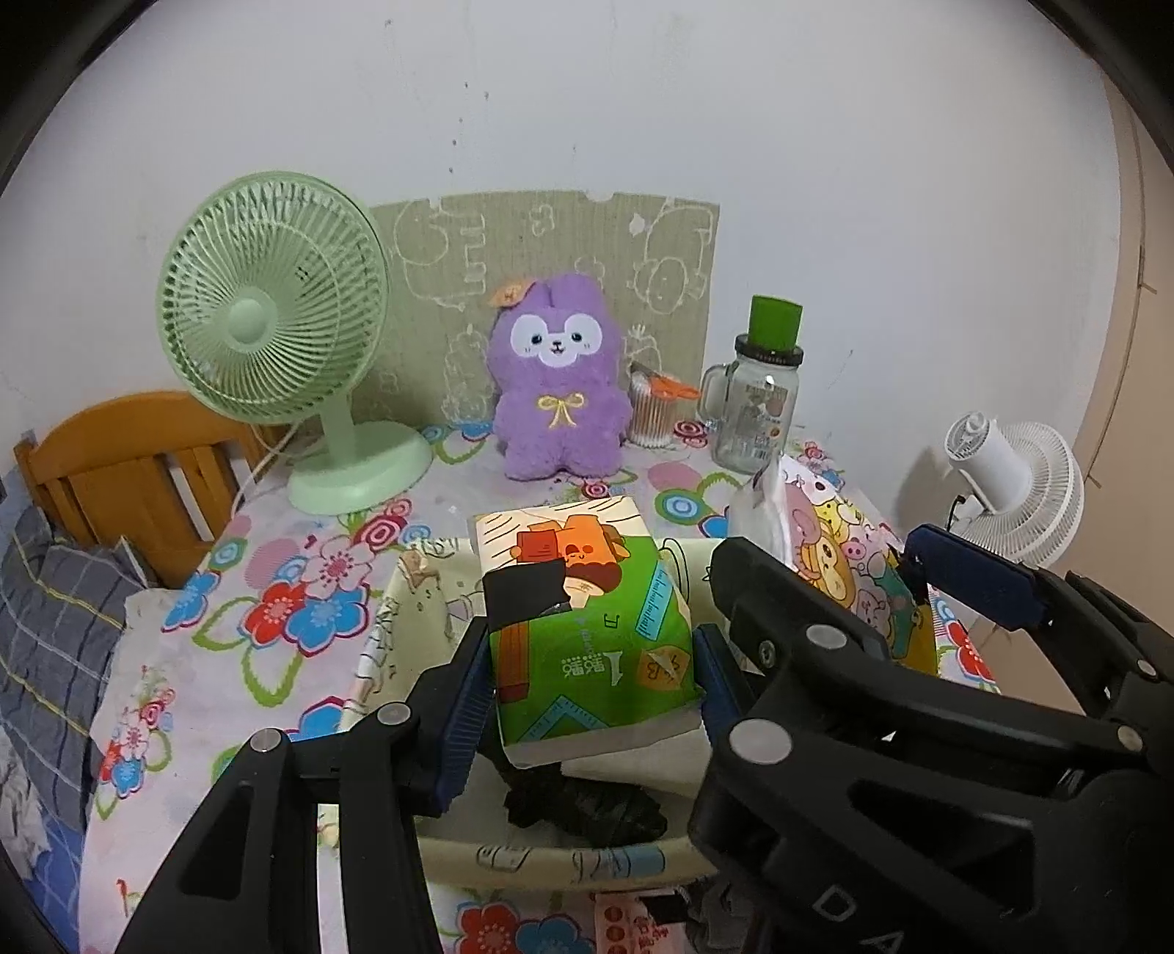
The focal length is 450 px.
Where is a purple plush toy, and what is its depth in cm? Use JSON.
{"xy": [552, 359], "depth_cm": 41.2}
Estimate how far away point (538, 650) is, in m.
0.101
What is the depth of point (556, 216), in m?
0.416
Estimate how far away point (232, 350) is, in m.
0.241
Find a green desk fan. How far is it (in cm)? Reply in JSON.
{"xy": [275, 276], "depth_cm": 22.5}
